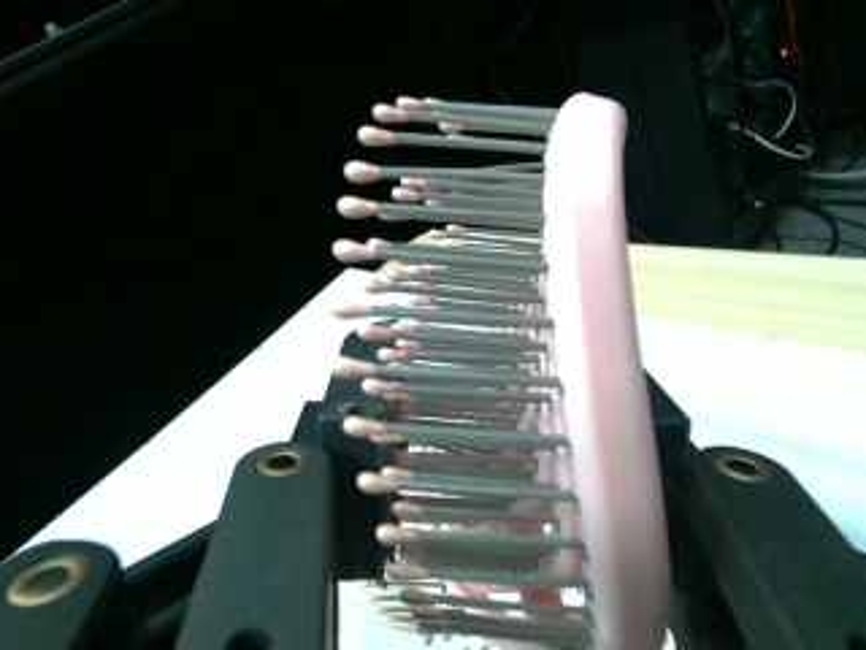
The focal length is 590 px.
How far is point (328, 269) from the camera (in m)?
1.168
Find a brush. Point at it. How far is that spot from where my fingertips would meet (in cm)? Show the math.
Where the fingertips would meet: at (465, 359), depth ≈ 11.2 cm
Brush: at (510, 366), depth ≈ 7.8 cm
Forward = object depth - fingertip depth = 7.8 - 11.2 = -3.4 cm
Right of the fingertips ≈ 0.3 cm
Down from the fingertips ≈ -0.1 cm
Straight-line distance = sqrt(forward^2 + right^2 + down^2) = sqrt((-3.4)^2 + 0.3^2 + (-0.1)^2) = 3.4 cm
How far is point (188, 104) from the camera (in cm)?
94.7
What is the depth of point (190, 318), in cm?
102.5
